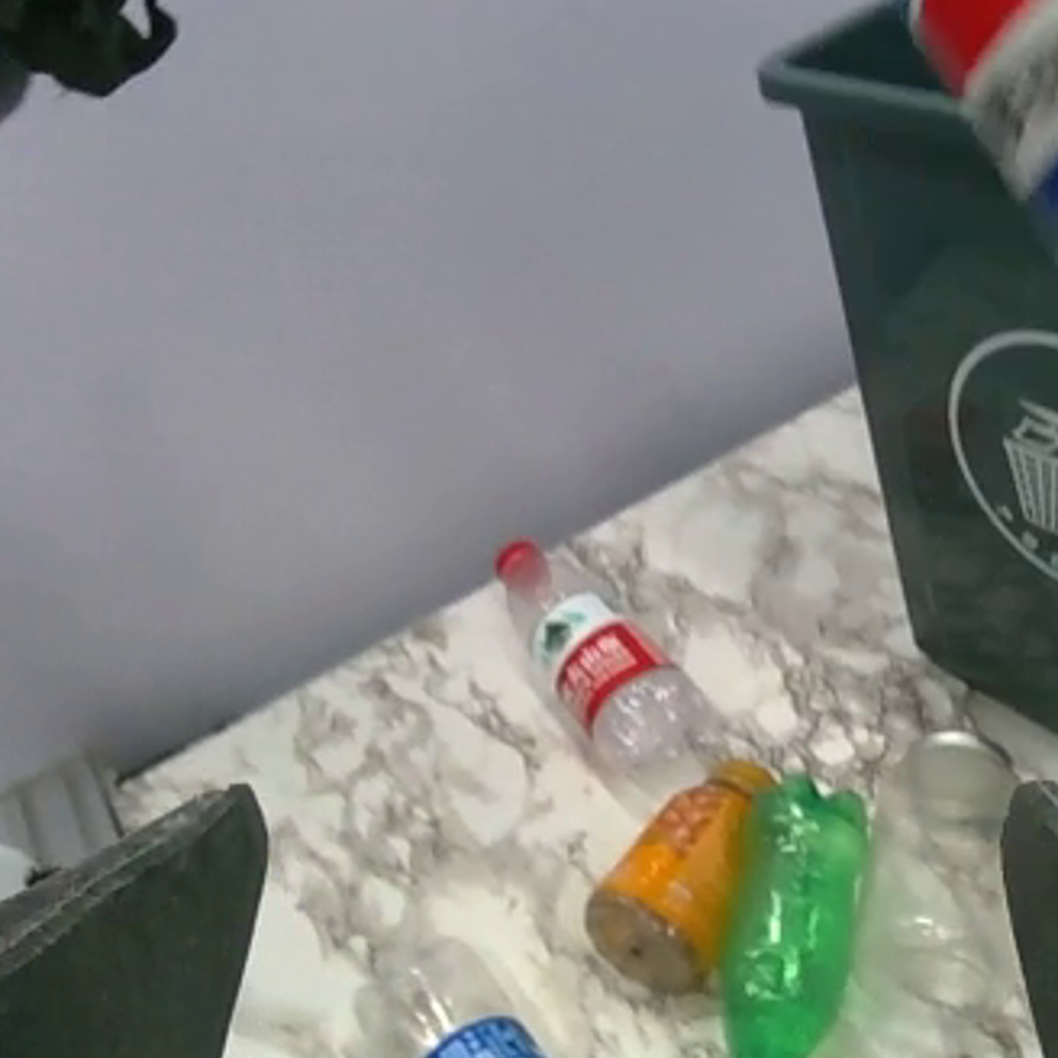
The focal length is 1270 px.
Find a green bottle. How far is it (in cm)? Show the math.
Position in the image: (785, 962)
Edge pixels: (727, 945), (851, 968)
Apparent size = sqrt((851 - 727)**2 + (968 - 945)**2) = 126 px
True size ~ 5.5 cm
Distance from the camera = focal length * true size / apparent size = 1270 * 5.5 / 126 = 55.4 cm
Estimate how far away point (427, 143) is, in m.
0.76
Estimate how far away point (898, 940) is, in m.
0.60
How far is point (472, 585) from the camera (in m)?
0.93
